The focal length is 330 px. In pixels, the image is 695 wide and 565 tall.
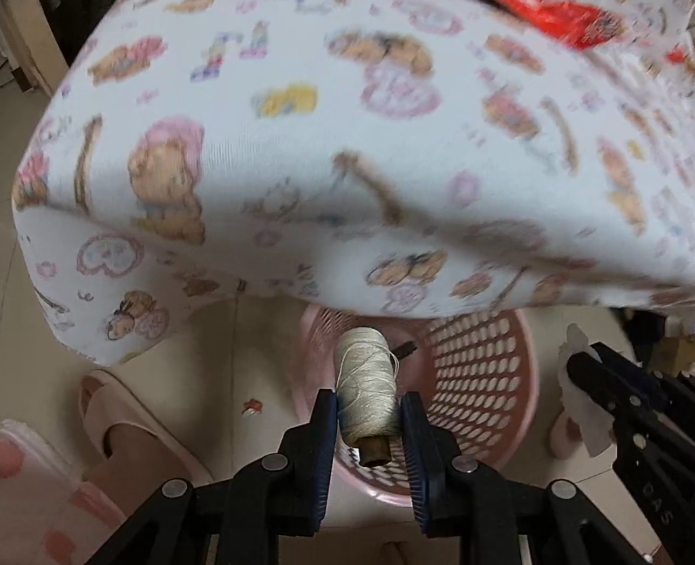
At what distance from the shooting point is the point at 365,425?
4.13 inches

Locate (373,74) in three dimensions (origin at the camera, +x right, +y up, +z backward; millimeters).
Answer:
(7, 68, -92)

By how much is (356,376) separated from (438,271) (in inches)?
2.63

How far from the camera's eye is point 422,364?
0.482 meters

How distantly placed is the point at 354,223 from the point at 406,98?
0.142 feet

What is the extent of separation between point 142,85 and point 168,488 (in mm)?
121

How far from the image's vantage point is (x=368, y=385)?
0.118 meters

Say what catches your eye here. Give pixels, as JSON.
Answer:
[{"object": "cream thread spool", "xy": [367, 387]}]

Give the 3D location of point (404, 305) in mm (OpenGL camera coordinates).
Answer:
(30, -12, -174)

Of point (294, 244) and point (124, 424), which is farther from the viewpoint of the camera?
point (124, 424)

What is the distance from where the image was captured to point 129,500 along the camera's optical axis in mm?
242

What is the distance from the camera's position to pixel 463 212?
0.298ft

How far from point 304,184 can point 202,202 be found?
29 millimetres

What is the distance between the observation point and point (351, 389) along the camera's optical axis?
11.8 centimetres

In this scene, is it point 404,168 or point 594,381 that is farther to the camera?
point 594,381

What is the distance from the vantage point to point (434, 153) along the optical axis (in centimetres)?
8.4

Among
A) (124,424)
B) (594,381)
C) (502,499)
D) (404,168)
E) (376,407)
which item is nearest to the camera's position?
(502,499)

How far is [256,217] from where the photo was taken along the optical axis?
0.093 m
